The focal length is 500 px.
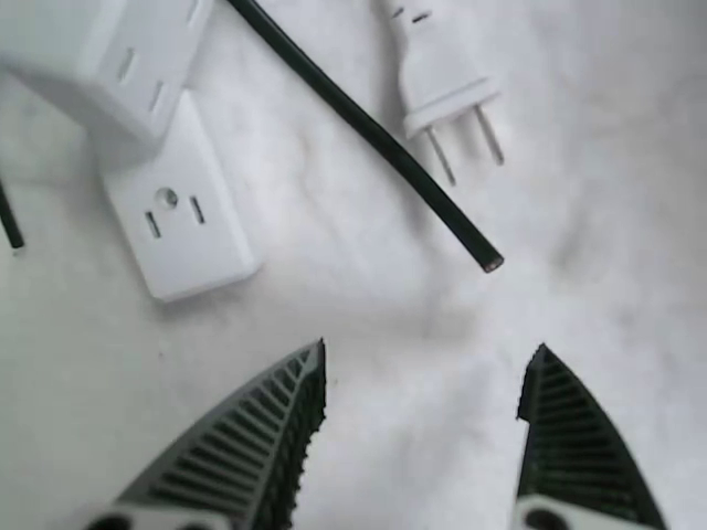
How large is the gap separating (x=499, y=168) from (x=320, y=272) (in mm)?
56

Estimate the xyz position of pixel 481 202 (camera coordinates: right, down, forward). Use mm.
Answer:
(33, -17, 132)

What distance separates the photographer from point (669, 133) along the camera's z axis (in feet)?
0.404

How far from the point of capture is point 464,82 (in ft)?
0.394

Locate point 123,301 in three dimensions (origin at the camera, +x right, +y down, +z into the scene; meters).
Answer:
(-0.071, 0.011, 0.153)

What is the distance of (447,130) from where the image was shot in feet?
0.425

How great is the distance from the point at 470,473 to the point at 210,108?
128 millimetres

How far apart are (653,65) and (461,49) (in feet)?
0.153

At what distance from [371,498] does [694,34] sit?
152 mm

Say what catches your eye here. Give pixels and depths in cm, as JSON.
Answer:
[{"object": "loose plug", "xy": [443, 82], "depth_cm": 11.9}, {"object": "outlet", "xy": [182, 228], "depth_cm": 12.4}]

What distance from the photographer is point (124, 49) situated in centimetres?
9.2

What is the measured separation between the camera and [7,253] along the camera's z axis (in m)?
0.155

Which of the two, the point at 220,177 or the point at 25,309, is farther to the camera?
the point at 25,309

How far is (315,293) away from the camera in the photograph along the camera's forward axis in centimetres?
14.4

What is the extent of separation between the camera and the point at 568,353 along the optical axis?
0.450 ft

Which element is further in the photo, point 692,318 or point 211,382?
point 211,382

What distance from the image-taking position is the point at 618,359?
0.136 meters
